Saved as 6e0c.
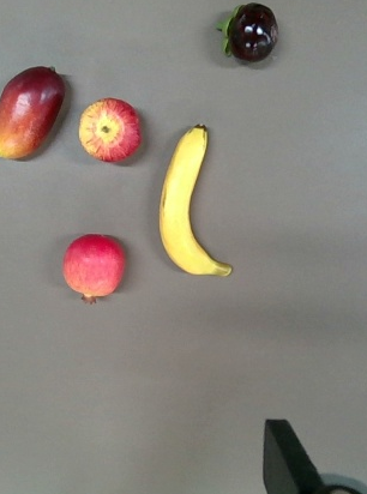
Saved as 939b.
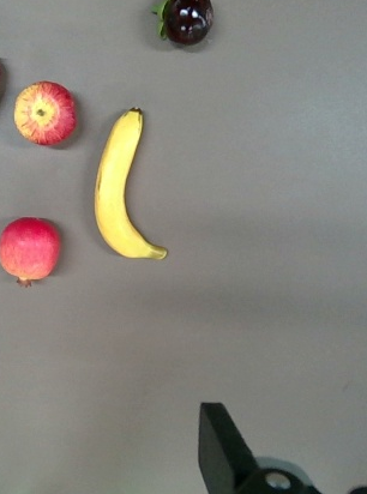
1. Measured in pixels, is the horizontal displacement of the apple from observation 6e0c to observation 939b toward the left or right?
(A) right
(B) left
B
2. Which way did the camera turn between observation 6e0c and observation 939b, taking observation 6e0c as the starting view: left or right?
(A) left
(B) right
B
